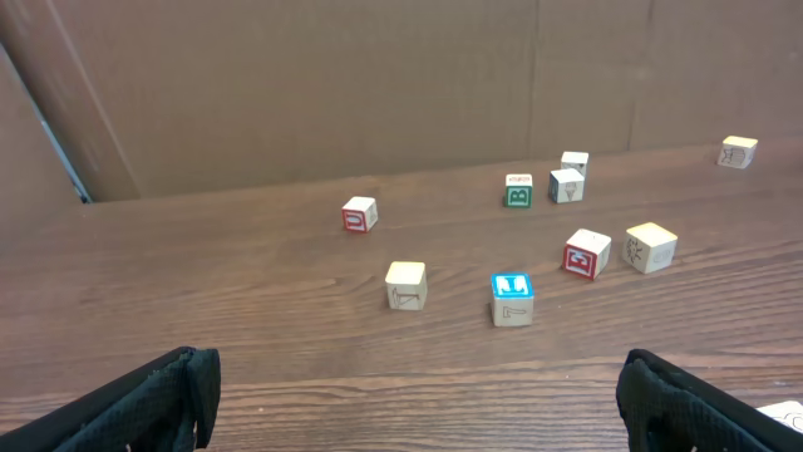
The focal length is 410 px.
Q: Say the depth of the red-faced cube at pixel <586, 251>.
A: 35.1cm
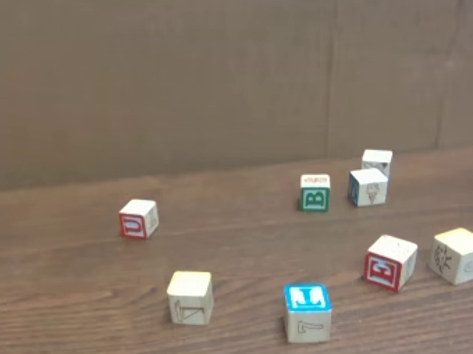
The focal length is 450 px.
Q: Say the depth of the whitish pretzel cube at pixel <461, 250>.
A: 35.0cm
